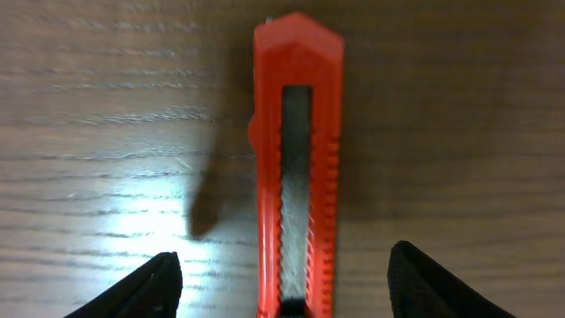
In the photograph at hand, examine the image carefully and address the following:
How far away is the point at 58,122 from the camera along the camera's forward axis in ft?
0.31

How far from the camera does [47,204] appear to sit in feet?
0.34

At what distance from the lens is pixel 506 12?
9.2 cm

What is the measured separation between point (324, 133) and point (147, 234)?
72mm

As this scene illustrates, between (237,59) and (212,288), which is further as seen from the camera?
(212,288)

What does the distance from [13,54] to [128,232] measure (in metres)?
0.07

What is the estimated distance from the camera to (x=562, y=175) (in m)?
0.11

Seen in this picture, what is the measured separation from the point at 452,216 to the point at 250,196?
72 mm

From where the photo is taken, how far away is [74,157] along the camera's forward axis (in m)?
0.10

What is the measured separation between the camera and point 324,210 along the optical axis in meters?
0.10

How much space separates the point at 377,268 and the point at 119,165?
0.325 feet

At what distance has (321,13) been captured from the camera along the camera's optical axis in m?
0.09

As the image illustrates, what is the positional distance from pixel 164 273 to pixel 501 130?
0.11 metres

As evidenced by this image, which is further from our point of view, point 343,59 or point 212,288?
point 212,288

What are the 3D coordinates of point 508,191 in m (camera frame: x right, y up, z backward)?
(0.079, -0.011, -0.109)

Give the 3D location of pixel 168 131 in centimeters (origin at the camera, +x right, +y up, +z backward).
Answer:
(-3.7, 0.9, -9.8)

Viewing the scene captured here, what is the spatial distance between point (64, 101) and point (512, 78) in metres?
0.14

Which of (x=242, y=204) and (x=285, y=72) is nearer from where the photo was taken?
(x=285, y=72)

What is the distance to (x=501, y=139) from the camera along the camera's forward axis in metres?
0.10

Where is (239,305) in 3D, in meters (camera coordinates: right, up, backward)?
(-0.017, -0.057, -0.118)

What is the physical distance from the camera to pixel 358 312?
12.2 centimetres
